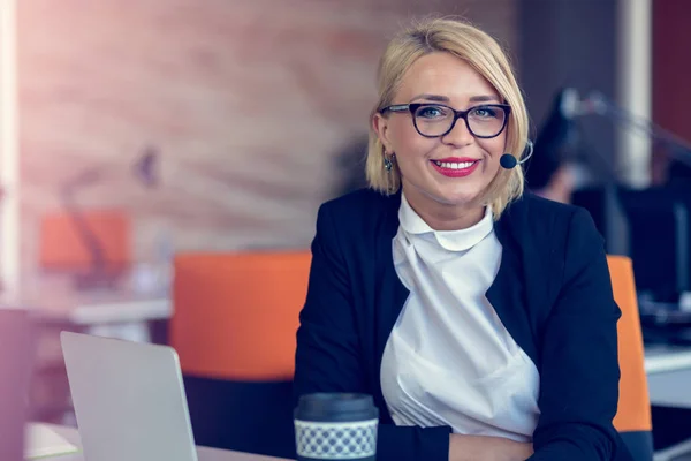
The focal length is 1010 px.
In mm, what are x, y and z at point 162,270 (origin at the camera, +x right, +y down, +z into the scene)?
(-881, 192, 4867)

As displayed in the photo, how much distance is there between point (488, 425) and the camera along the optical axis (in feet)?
5.24

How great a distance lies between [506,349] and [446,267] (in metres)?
0.17

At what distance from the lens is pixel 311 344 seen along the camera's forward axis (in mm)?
1642

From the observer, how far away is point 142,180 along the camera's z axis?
18.5 ft

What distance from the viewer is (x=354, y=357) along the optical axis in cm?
166

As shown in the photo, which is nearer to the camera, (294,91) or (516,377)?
(516,377)

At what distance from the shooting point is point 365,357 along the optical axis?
1667 millimetres

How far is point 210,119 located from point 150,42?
582 millimetres

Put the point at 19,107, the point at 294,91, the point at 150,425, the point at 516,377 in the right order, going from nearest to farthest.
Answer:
the point at 150,425 < the point at 516,377 < the point at 19,107 < the point at 294,91

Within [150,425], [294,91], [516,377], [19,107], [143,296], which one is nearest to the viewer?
[150,425]

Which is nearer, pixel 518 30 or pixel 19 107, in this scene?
pixel 19 107

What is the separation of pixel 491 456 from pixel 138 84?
14.8 feet

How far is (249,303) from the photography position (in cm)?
224

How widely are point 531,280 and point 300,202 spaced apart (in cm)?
490

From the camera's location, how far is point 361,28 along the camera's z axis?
6.77 metres

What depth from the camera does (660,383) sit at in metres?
2.36

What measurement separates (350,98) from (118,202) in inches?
72.2

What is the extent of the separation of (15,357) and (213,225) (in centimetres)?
502

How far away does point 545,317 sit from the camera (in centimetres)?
160

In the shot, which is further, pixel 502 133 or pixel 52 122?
pixel 52 122

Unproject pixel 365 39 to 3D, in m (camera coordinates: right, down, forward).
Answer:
(0.14, -1.29, 6.80)

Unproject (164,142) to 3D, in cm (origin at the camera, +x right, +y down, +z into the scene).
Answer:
(-104, -50, 578)
